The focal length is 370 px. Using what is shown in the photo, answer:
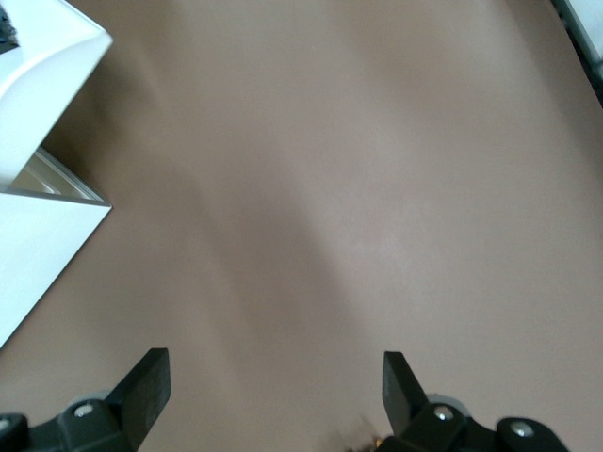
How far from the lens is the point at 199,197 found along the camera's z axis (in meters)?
0.47

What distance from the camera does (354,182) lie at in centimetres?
45.4

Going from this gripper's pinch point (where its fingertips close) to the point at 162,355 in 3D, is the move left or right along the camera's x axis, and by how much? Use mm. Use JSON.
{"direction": "left", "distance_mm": 46}

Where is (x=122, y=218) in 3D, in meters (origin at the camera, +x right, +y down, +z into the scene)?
(-0.241, -0.011, 0.481)

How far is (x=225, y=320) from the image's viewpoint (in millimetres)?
467

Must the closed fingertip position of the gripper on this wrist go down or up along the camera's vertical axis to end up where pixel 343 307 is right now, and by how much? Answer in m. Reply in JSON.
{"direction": "down", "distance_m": 0.040}

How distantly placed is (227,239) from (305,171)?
13.2 cm

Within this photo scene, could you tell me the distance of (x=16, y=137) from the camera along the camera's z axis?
32.2cm

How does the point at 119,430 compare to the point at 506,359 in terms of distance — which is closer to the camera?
the point at 119,430

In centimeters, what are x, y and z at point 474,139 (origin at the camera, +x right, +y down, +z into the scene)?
(20.7, -10.7, 44.1)

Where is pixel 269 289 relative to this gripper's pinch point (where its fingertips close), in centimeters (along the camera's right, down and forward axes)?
(-3.2, 1.9, 29.8)

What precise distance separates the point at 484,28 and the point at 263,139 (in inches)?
11.94

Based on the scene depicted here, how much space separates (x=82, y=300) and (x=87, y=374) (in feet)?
0.32

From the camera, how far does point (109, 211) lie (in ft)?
1.58

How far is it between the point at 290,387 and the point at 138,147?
1.210ft

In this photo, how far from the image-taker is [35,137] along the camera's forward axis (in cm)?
33.7

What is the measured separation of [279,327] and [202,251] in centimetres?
13.8

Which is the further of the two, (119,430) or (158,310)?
(158,310)

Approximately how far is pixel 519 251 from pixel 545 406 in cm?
18.6

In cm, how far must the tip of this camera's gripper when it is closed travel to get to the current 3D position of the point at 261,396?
33.9

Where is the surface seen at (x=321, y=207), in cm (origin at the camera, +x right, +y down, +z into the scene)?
(2.2, -2.5, 45.7)

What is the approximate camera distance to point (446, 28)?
1.460 feet

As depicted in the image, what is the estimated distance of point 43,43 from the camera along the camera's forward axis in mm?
329

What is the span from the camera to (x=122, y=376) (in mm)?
479
